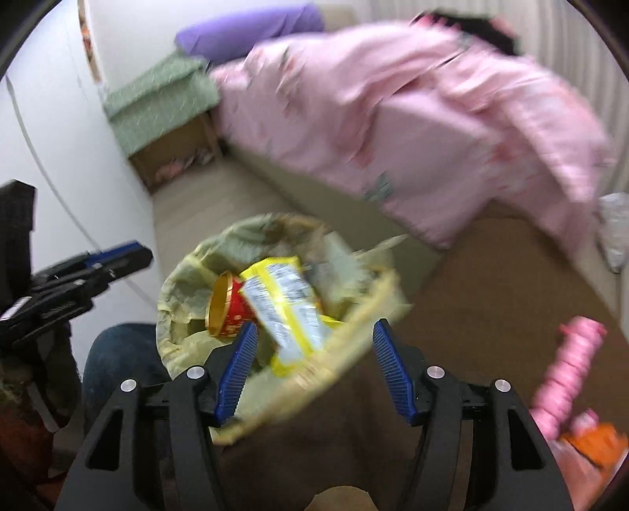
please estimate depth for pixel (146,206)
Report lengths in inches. It's 45.1 in away.
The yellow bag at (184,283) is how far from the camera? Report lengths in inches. It's roughly 10.1 in from the lens.
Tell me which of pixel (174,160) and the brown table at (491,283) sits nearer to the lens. the brown table at (491,283)
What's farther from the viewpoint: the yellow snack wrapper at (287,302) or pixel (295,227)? Pixel (295,227).
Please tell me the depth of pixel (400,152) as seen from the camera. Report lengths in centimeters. Looks like 40.3 cm.
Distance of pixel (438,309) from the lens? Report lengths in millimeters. About 175 mm.
